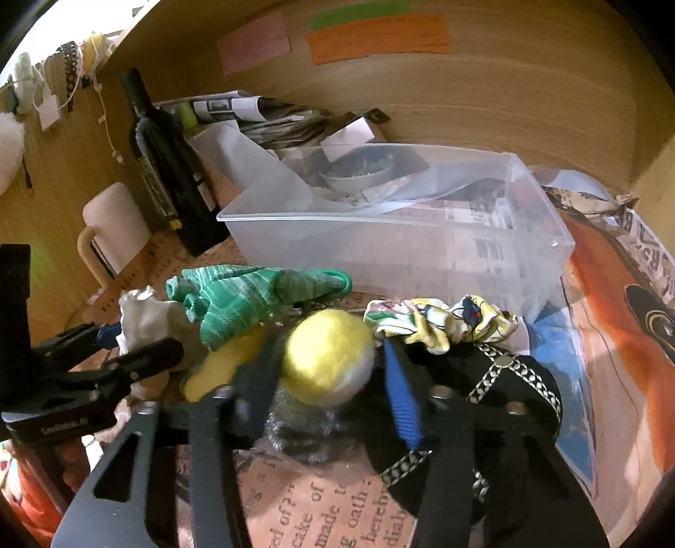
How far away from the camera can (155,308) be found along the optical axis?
0.416 feet

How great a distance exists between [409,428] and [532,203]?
0.643ft

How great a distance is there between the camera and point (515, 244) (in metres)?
0.12

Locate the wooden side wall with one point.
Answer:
(658, 168)

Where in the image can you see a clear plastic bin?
(422, 248)

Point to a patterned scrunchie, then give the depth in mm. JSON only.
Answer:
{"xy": [438, 322], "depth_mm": 108}

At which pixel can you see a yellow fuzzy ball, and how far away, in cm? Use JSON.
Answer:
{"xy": [327, 356], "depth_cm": 9.9}

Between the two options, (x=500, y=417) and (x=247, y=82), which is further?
(x=247, y=82)

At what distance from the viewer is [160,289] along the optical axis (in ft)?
0.93

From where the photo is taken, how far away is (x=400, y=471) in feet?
0.27

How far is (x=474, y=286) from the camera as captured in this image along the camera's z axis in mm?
157

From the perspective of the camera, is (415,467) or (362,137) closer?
(415,467)

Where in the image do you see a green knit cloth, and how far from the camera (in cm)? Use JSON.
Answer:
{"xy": [253, 295], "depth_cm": 13.4}

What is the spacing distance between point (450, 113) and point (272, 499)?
1.428 ft

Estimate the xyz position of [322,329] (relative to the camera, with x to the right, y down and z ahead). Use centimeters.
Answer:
(-0.3, 2.0, 10.6)

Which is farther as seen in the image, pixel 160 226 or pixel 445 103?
pixel 160 226

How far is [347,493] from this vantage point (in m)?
0.10

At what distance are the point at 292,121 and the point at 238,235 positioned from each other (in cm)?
18.9

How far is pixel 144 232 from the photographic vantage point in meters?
0.30

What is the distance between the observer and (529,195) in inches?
6.32

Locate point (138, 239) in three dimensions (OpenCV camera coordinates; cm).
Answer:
(-27.2, -5.6, 29.1)

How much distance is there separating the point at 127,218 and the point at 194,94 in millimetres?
306

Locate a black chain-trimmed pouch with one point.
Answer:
(498, 380)
